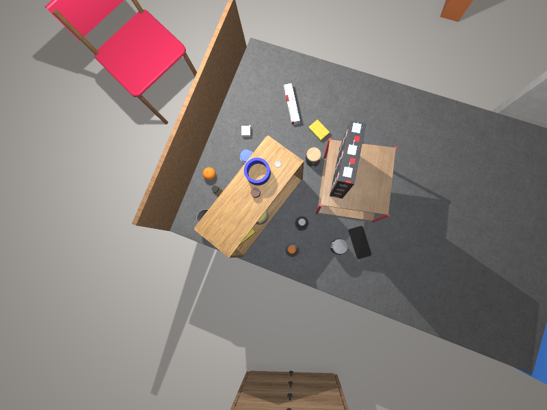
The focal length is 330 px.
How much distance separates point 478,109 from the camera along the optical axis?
156.1cm

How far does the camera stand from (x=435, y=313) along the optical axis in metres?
1.444

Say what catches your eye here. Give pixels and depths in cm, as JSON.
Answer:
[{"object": "jar", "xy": [338, 247], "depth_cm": 141.5}, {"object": "bottle", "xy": [301, 223], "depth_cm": 140.7}, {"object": "sponge", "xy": [318, 130], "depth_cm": 157.9}, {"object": "box", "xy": [291, 104], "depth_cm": 159.5}]

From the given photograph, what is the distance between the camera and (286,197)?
5.106 feet

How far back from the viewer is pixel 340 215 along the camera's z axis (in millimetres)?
1526

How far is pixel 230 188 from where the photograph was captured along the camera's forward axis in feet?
4.182

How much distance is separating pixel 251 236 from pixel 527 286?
4.061 feet

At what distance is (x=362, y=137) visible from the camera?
1034 millimetres

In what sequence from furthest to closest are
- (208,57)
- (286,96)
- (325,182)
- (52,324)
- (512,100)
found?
(52,324) > (512,100) > (286,96) > (208,57) > (325,182)

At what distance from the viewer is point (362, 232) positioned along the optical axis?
1.510 m

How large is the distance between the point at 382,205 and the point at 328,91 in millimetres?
684

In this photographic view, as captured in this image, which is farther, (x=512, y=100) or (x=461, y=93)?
(x=461, y=93)

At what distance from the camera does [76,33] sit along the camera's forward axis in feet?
6.002

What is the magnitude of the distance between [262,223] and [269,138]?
403 mm

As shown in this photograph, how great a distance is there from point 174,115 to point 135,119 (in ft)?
0.976

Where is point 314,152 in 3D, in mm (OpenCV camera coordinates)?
(188, -238, 1488)

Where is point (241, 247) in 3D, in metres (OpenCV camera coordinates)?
(-0.149, 0.197, 1.538)

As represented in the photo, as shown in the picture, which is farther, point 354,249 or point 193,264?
point 193,264
